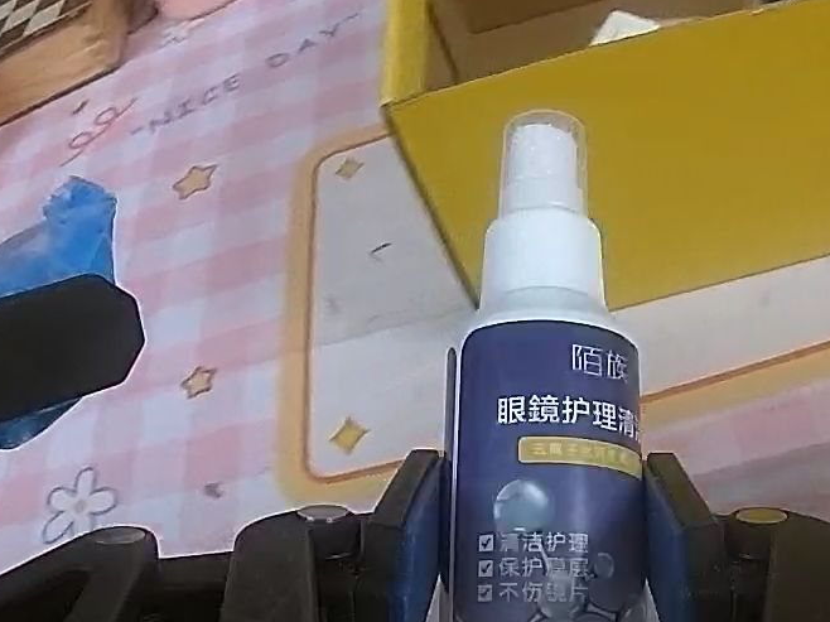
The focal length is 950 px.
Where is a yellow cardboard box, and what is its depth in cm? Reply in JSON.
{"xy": [758, 131], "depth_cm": 30.1}
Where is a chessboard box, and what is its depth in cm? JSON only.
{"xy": [46, 18], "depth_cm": 60.6}
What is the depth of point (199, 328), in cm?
41.5
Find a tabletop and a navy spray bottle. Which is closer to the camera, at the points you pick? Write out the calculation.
Tabletop: pixel (191, 220), depth ≈ 47.1 cm
Navy spray bottle: pixel (546, 447), depth ≈ 13.2 cm
Compare the depths: 13.2 < 47.1
Closer: navy spray bottle
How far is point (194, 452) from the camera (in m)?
0.366
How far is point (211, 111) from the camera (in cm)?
54.0
